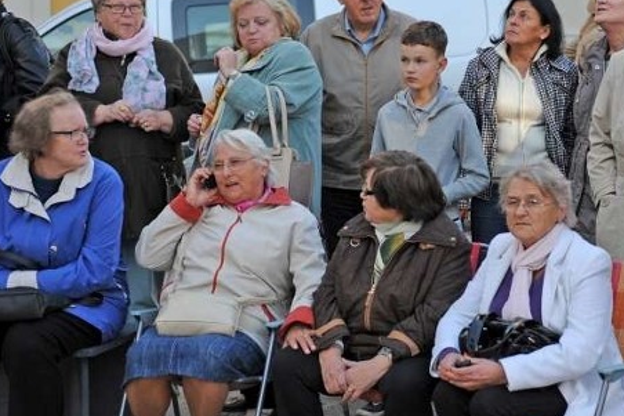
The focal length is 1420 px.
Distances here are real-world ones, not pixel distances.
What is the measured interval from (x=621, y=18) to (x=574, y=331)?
2.03 m

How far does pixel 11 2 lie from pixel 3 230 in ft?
48.2

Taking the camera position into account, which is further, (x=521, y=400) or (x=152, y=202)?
(x=152, y=202)

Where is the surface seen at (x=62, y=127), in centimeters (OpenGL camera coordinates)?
(-97, 31, -560)

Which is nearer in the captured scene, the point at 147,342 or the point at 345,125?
the point at 147,342

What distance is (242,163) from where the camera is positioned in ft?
18.2

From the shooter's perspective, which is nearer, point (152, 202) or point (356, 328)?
point (356, 328)

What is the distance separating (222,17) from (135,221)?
5.06 m

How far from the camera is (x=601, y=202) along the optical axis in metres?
5.60

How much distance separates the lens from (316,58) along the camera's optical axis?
679 centimetres

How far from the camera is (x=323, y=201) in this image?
6.88m

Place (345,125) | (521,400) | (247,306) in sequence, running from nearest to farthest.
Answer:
(521,400) → (247,306) → (345,125)

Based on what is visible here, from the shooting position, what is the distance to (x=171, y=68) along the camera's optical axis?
647cm

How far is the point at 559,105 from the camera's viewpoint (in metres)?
6.27

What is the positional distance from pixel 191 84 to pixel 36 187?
3.64ft

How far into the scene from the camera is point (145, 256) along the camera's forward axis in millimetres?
5670

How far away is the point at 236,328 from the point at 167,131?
1.24m

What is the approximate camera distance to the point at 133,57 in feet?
21.1

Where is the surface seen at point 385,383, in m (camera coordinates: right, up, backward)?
(0.26, -0.62, -4.99)

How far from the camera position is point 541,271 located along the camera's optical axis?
4.92 meters

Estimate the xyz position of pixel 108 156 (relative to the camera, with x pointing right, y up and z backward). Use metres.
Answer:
(-0.90, 0.23, -6.33)

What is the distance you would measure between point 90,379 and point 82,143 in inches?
37.7

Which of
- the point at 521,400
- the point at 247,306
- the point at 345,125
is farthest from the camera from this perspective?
the point at 345,125
